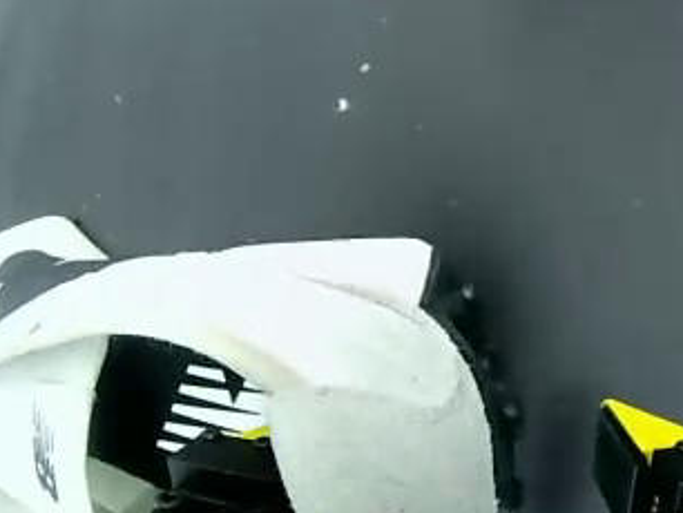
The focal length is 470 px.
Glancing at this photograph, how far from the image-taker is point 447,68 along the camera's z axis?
0.147 metres

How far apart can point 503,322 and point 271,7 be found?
0.141 meters

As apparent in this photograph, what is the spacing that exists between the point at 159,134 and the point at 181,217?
0.034 meters

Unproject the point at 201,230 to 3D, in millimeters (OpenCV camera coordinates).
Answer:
(-52, -9, 168)

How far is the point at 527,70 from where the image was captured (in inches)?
5.56

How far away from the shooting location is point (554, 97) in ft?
0.458

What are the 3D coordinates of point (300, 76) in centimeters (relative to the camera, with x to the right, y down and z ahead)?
(-1.7, -6.2, 15.8)

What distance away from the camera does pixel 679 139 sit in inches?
5.13

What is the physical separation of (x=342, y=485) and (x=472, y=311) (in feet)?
0.324

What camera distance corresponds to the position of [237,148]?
6.45 inches

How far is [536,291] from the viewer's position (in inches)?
5.70

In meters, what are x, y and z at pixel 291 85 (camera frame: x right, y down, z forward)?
(-0.020, -0.059, 0.159)

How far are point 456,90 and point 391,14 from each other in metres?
0.037

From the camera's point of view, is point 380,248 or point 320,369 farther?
point 380,248

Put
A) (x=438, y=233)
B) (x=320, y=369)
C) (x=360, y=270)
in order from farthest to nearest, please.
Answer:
(x=438, y=233), (x=360, y=270), (x=320, y=369)

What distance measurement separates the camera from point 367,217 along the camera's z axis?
6.12 inches

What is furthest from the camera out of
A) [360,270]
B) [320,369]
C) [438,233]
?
[438,233]

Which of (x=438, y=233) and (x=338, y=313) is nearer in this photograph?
(x=338, y=313)

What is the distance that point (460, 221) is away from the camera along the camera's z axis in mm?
149

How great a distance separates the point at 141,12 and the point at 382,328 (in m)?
0.175

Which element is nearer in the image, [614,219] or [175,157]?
[614,219]

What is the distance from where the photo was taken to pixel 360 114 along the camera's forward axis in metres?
0.154

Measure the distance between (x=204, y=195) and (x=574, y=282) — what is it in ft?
0.437
